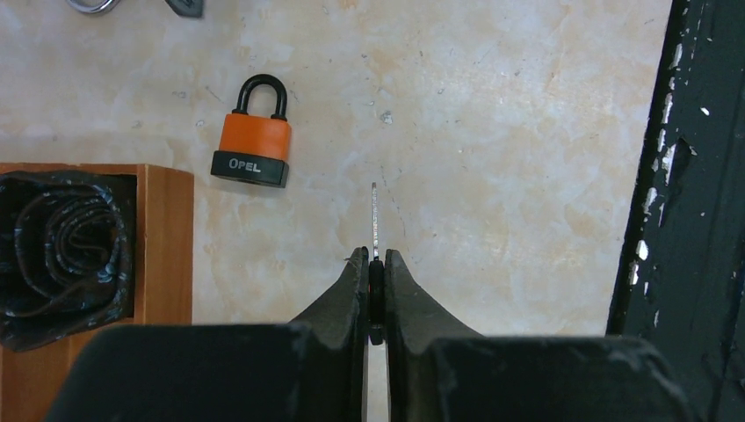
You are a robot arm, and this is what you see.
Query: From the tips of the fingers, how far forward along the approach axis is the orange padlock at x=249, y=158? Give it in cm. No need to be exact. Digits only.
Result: 9
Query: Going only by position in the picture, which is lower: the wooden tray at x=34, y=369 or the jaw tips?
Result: The wooden tray at x=34, y=369.
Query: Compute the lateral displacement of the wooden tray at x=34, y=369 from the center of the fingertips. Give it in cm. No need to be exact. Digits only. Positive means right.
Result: -22
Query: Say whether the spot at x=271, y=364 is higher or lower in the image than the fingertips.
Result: Lower.
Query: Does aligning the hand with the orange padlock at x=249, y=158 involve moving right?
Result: No.
